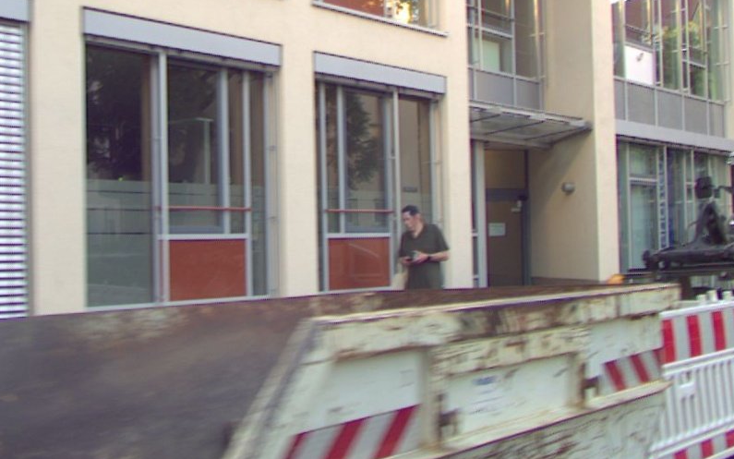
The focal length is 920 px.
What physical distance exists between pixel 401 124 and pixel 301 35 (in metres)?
2.09

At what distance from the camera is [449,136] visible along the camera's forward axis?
12.3 m

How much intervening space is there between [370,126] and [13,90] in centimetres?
666

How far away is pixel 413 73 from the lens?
37.9ft

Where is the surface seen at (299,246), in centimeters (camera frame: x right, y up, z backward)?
(-71, -17, -985)

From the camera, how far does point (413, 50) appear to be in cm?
1156

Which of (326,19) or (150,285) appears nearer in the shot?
(150,285)

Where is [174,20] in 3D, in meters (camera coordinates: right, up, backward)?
(-1.79, 1.90, -8.47)

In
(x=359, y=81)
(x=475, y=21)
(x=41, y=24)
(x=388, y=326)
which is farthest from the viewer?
(x=475, y=21)

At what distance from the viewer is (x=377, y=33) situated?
10984mm

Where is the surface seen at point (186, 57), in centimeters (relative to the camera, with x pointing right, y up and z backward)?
(-175, 162, -884)

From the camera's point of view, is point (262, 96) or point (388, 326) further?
point (262, 96)

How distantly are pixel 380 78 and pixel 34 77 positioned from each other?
4.82 m

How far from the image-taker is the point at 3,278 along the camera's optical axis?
7018mm

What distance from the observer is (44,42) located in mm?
7309

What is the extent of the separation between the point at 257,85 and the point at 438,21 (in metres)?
3.40

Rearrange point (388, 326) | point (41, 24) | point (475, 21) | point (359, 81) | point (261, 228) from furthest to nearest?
point (475, 21)
point (359, 81)
point (261, 228)
point (41, 24)
point (388, 326)

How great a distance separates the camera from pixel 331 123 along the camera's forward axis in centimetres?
1083

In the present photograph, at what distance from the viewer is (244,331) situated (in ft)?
16.4

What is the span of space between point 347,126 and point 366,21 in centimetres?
272

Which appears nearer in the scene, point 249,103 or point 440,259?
point 249,103

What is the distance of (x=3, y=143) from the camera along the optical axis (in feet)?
23.1

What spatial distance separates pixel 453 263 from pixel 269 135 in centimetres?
356
